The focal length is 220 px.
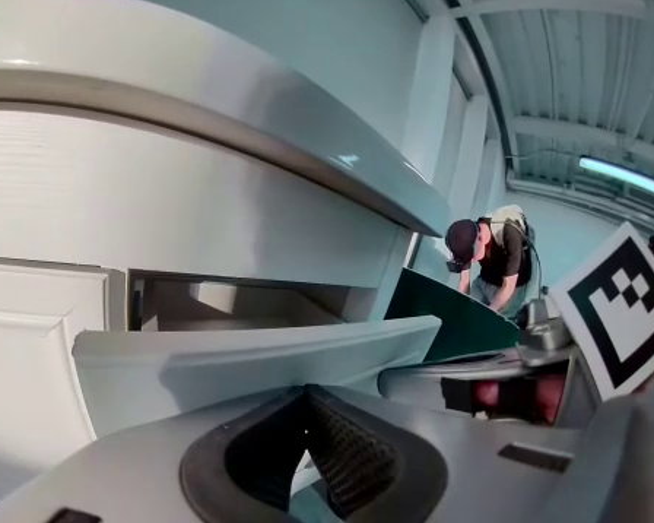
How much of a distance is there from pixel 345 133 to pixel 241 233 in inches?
3.94

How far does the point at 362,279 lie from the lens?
267 millimetres

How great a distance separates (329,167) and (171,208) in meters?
0.106

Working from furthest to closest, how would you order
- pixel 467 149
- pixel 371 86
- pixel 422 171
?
pixel 467 149 > pixel 422 171 > pixel 371 86

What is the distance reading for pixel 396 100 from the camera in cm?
111.1

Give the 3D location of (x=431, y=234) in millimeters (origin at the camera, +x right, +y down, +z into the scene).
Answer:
(152, -41, 309)

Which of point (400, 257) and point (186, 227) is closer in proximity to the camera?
point (186, 227)

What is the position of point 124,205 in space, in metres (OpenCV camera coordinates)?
(-0.112, -0.035, 0.093)

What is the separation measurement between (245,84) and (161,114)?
4.7 cm

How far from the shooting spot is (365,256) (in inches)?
10.13

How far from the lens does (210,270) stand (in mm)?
142

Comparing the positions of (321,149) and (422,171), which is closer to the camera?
(321,149)

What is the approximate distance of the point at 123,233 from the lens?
0.096 meters

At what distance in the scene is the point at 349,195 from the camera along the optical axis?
204 mm

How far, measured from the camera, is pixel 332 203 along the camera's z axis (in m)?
0.198

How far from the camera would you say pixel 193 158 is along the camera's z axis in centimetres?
11.3

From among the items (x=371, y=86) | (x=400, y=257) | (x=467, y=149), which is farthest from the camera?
(x=467, y=149)

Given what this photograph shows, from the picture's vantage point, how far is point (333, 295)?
0.349 meters

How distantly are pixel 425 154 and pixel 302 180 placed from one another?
1.291m

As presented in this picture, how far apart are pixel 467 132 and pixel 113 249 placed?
8.257 feet

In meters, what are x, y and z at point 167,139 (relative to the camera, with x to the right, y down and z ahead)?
(-0.089, -0.072, 0.099)

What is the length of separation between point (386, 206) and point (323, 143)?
108mm

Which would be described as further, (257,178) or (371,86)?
(371,86)
